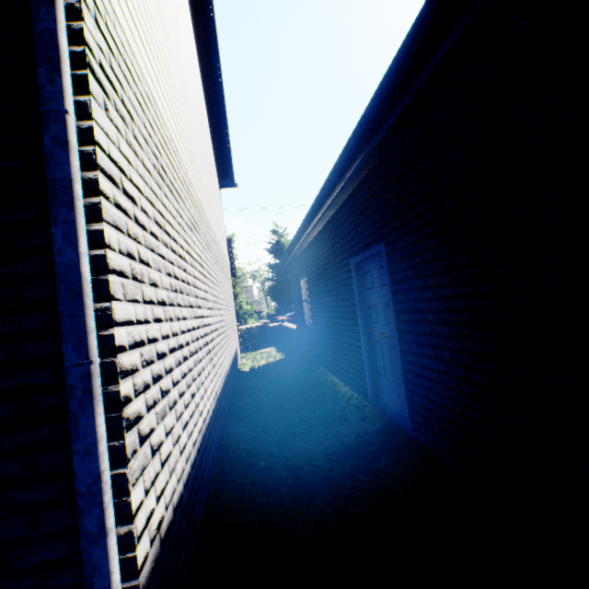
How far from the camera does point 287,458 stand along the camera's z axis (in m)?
3.35

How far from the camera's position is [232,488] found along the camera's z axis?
9.88 feet

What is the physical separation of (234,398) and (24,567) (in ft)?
16.8

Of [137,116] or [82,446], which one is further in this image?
[137,116]

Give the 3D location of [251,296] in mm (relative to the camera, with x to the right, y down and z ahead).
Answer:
(-7356, 396, 50625)

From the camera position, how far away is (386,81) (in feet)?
7.71

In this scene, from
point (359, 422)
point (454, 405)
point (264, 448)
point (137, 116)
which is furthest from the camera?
point (359, 422)

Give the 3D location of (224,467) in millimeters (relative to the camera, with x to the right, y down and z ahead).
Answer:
(-793, 1954, 3316)

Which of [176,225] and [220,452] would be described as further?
[220,452]

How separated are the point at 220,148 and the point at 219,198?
2167mm

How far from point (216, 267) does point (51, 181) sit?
5047mm

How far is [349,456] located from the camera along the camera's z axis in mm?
3426

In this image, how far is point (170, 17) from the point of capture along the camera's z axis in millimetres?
4000

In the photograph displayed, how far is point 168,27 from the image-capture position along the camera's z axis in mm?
3748

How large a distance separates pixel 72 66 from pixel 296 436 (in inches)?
163

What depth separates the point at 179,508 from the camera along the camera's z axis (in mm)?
1865

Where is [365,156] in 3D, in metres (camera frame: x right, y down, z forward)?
(0.84, -1.63, 3.49)

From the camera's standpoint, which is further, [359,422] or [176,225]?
[359,422]

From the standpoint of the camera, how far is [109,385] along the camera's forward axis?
4.16 ft

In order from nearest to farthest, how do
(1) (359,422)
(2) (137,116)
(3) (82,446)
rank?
(3) (82,446) → (2) (137,116) → (1) (359,422)

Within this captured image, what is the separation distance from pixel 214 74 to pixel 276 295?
1920cm

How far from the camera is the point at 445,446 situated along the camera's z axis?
9.45ft

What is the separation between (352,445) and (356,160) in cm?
346
